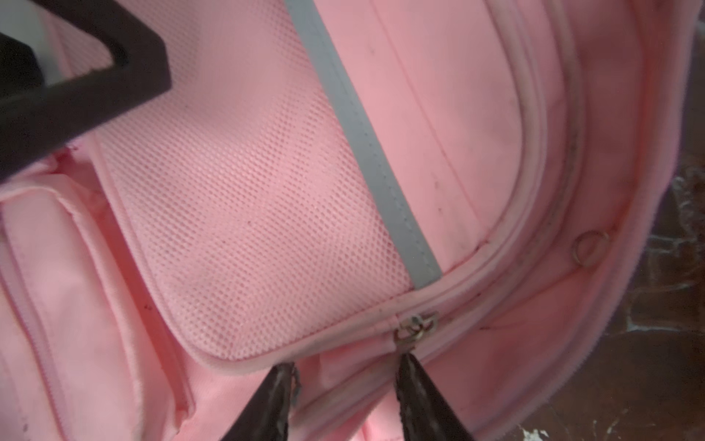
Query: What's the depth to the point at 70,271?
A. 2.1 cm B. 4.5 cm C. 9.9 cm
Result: C.
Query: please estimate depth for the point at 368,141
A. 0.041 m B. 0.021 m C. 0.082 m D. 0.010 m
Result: C.
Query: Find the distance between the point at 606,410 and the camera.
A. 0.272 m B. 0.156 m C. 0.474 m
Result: B.
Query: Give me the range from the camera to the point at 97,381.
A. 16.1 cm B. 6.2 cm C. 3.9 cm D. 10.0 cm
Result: D.
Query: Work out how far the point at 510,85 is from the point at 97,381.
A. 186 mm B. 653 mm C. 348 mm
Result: A.
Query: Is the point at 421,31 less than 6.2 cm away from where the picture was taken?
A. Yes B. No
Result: B.
